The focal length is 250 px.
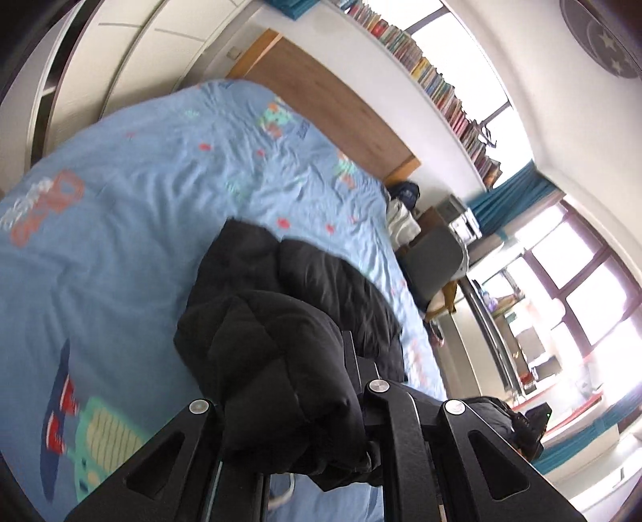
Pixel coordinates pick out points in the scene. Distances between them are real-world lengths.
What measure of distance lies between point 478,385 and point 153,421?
217.3cm

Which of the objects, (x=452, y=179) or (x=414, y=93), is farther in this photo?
(x=452, y=179)

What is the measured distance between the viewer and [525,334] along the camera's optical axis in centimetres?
149.6

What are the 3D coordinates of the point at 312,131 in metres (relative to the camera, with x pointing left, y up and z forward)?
(0.080, 0.902, 1.380)

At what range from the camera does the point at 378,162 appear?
5.720ft

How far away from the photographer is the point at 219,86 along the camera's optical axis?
3.066 feet

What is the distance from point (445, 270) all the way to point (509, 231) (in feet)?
3.881

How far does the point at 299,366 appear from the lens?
0.082 meters

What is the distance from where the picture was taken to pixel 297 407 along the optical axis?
0.069 metres

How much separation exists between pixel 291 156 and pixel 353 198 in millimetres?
438

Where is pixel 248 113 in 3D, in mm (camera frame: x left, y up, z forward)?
(400, 835, 1048)

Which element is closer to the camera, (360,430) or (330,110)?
(360,430)

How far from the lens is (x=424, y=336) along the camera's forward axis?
0.981 metres

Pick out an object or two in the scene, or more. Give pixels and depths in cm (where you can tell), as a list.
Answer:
- wooden headboard [333, 105]: 142.3 cm
- light blue printed cover [133, 225]: 32.6 cm
- black puffy jacket [289, 317]

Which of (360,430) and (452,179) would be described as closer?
(360,430)

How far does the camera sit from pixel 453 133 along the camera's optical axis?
62.92 inches

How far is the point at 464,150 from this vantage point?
1.704m

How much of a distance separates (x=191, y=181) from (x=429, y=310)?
1655 millimetres
